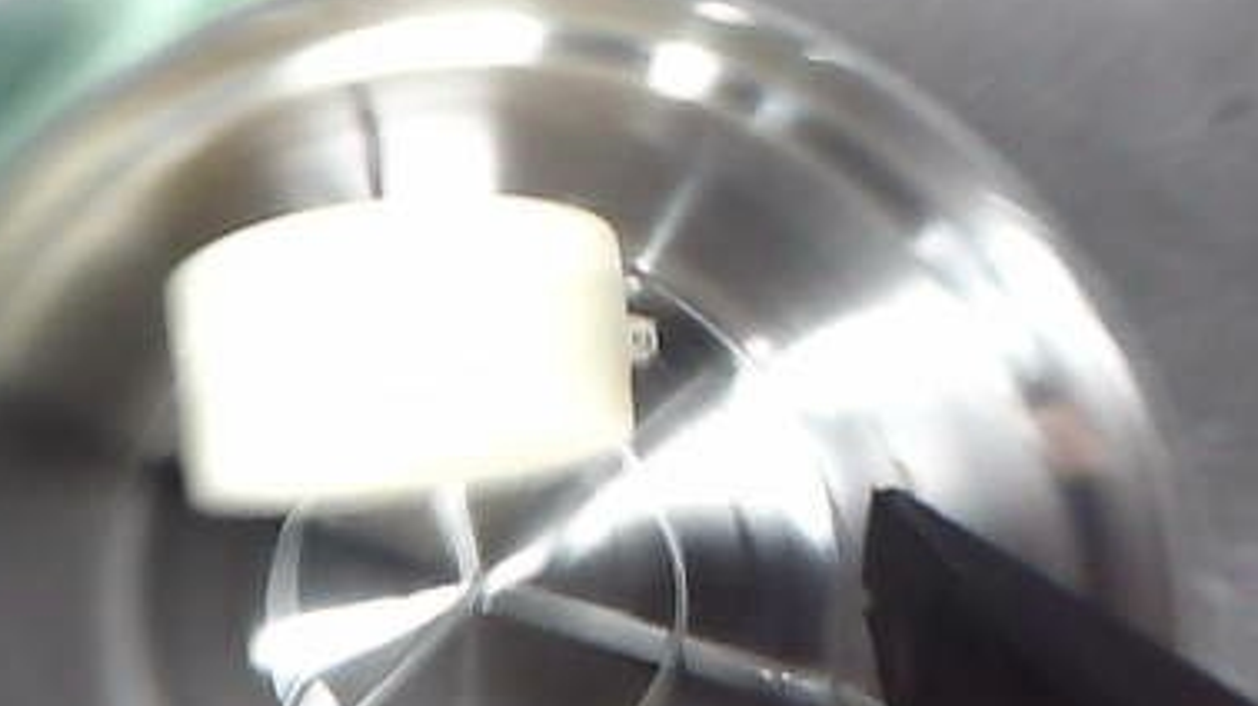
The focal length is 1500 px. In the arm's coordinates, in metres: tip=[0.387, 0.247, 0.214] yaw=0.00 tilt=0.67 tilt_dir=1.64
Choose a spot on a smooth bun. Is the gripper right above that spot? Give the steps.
Smooth bun: pixel (391, 344)
Spot straight below the gripper: (449, 591)
Gap right in the picture ≈ -0.006 m
Gap up in the picture ≈ 0.027 m
Picture right, in the arm's axes = (cos(yaw), sin(yaw)) = (cos(0.00), sin(0.00)) = (1.000, 0.000)
Picture up, in the arm's axes = (-sin(yaw), cos(yaw)) = (0.000, 1.000)
Move = gap right * picture right + gap up * picture up = -0.006 * (1.000, 0.000) + 0.027 * (0.000, 1.000) = (-0.006, 0.027) m
Target = tip + move = (0.387, 0.247) + (-0.006, 0.027) = (0.381, 0.274) m
Distance to move = sqrt((-0.006)^2 + 0.027^2) = 0.028 m
Lined up (within 0.02 m)? 0.028 >= 0.02, so no
